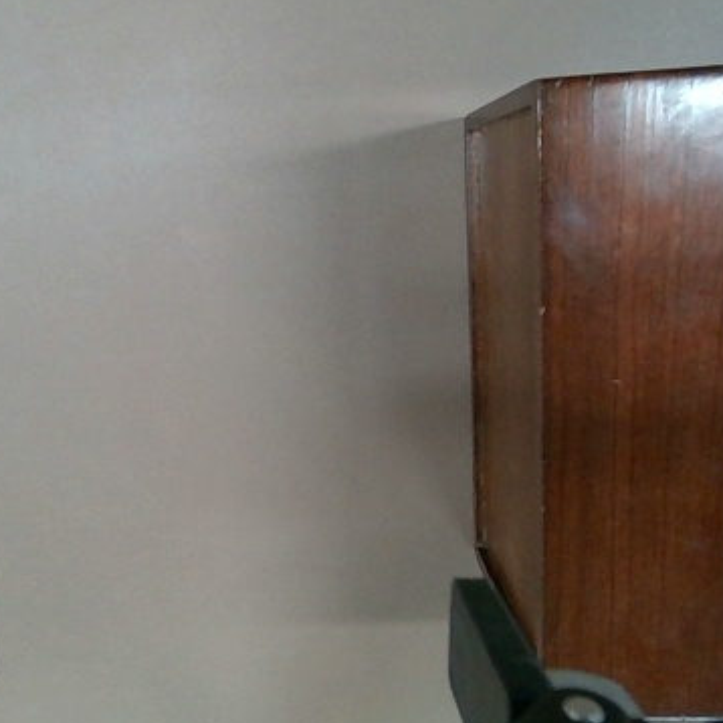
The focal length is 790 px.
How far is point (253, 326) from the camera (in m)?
0.619
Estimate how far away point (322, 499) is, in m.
0.639
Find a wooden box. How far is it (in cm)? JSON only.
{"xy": [691, 233], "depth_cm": 37.9}
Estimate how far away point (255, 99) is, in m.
0.589
